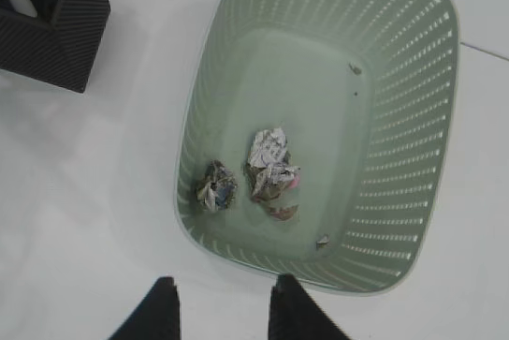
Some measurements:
**Tell me if the basket at (342, 66) is further right than the fingers.**
yep

**What's the left-right and up-down distance between where the gripper is pointing and the pen holder at (53, 51)?**
9.7 centimetres left, then 3.6 centimetres up

**As seen by the hand camera, should the hand move up or down to line up on the basket at (342, 66)?**
up

**Given the gripper's current pointing direction, how far ahead of the fingertips is the pen holder at (53, 51)?**
around 18.9 centimetres

**Tell me how much farther the gripper must advance to line up with the basket at (342, 66).**
around 28.5 centimetres

